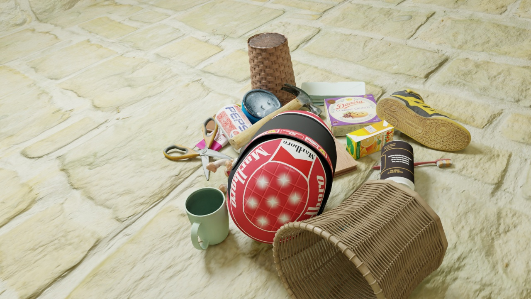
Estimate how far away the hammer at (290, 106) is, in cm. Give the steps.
Opposite edges: (231, 145), (318, 107)
Physical size across the line of sight ≈ 25.8 cm
Size in the image = sqrt((318 - 231)^2 + (145 - 107)^2) = 95 px
Focal length ≈ 380 px
Depth = focal length * physical size / size in the image = 380 * 25.8 / 95 = 103.2 cm
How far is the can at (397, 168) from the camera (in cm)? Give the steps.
Opposite edges: (386, 143), (413, 190)
Physical size across the line of sight ≈ 12.2 cm
Size in the image = sqrt((413 - 386)^2 + (190 - 143)^2) = 54 px
Depth = focal length * physical size / size in the image = 380 * 12.2 / 54 = 85.9 cm
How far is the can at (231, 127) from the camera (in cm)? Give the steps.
Opposite edges: (222, 107), (239, 133)
Physical size across the line of sight ≈ 8.5 cm
Size in the image = sqrt((239 - 222)^2 + (133 - 107)^2) = 31 px
Depth = focal length * physical size / size in the image = 380 * 8.5 / 31 = 104.2 cm
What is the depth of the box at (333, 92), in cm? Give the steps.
Opposite edges: (301, 88), (365, 87)
Physical size across the line of sight ≈ 20.0 cm
Size in the image = sqrt((365 - 301)^2 + (88 - 87)^2) = 64 px
Depth = focal length * physical size / size in the image = 380 * 20.0 / 64 = 118.8 cm
